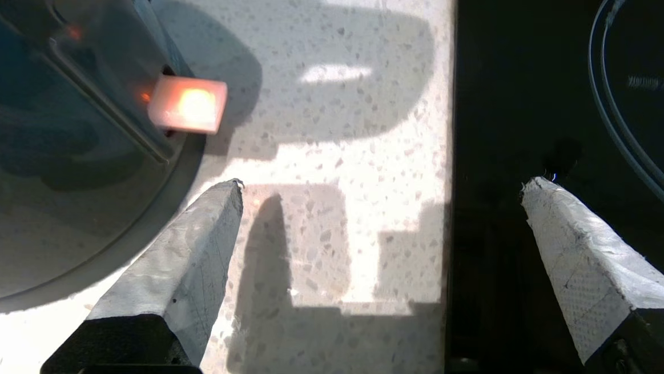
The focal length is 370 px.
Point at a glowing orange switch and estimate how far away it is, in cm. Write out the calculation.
Location: (188, 105)
Edges: (149, 99), (224, 109)
Size in the image = √((224 - 149)² + (109 - 99)²) = 76 px
Physical size ≈ 2.5 cm
Depth = focal length × physical size / size in the image = 370 × 2.5 / 76 = 12.2 cm
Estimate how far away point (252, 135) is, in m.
0.170
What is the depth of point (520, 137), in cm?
16.3
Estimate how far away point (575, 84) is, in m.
0.174
